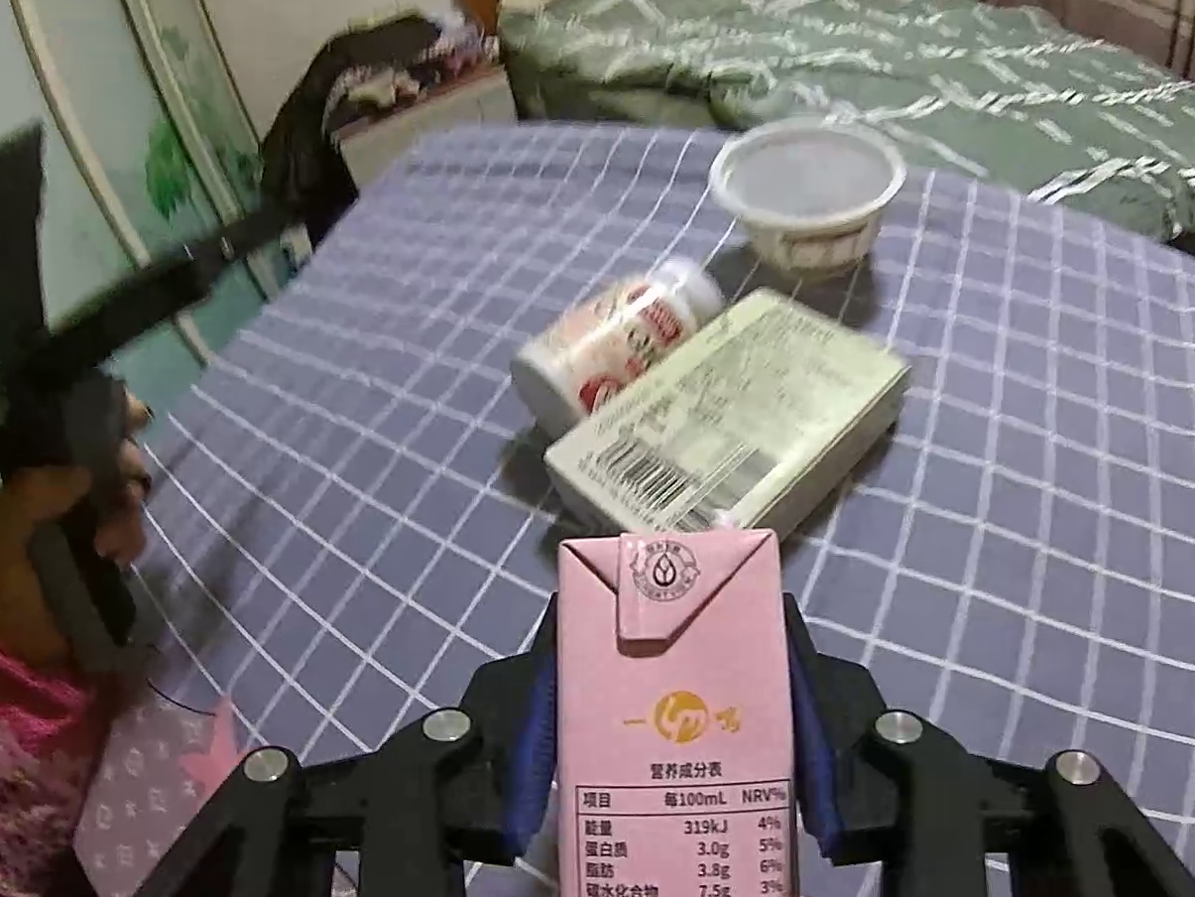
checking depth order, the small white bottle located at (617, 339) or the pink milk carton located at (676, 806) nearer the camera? The pink milk carton
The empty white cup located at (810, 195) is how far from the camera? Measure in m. 0.305 meters
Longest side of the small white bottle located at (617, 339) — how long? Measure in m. 0.091 meters
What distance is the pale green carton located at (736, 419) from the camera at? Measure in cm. 20.7 centimeters
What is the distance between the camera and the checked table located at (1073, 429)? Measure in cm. 21.9 centimeters
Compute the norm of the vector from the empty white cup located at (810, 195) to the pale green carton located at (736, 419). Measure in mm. 173 millimeters
